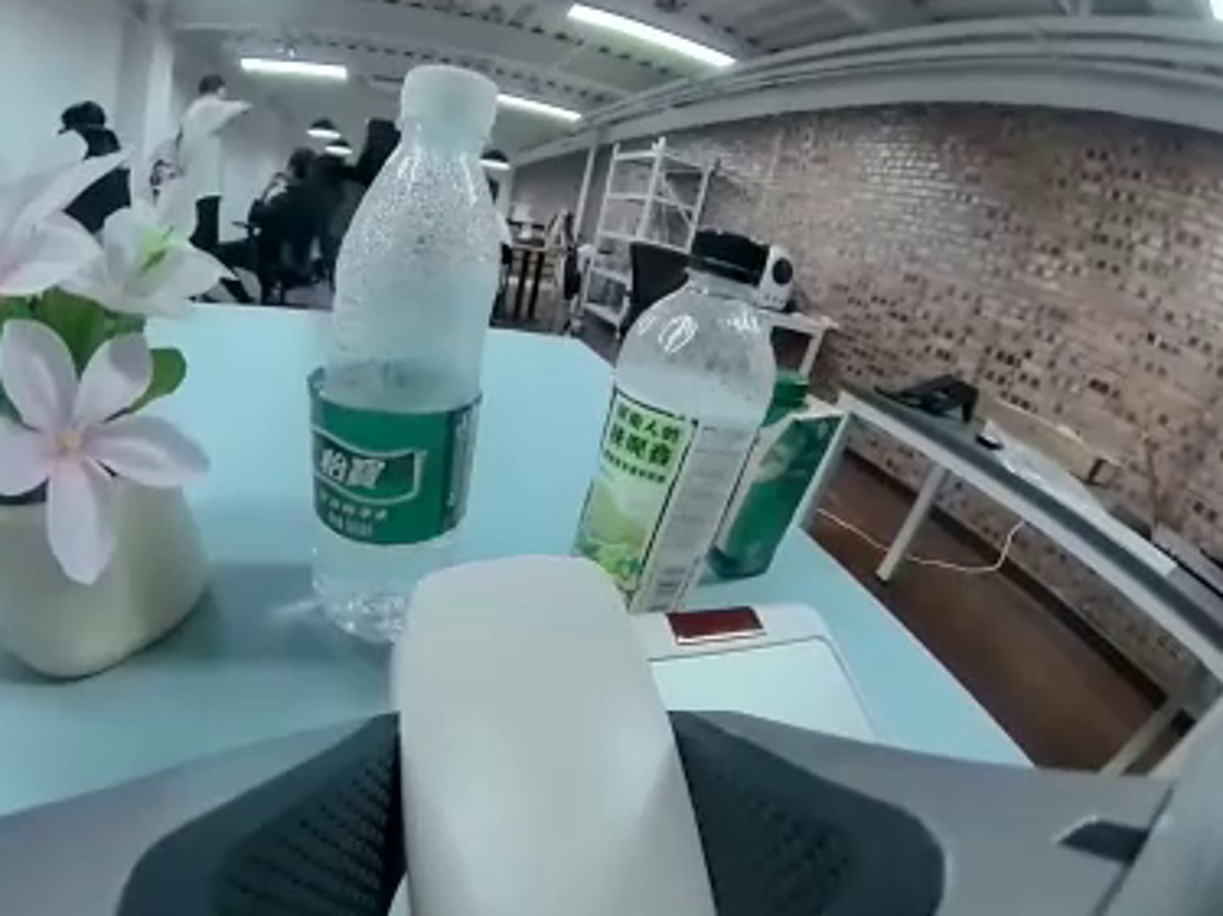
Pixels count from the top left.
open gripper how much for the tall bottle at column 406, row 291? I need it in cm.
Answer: 5.8 cm
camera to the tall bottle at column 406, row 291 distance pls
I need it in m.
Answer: 0.156 m
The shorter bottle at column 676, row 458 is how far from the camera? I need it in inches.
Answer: 7.3 in
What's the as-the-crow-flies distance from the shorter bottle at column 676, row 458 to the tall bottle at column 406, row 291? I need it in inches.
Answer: 4.6 in
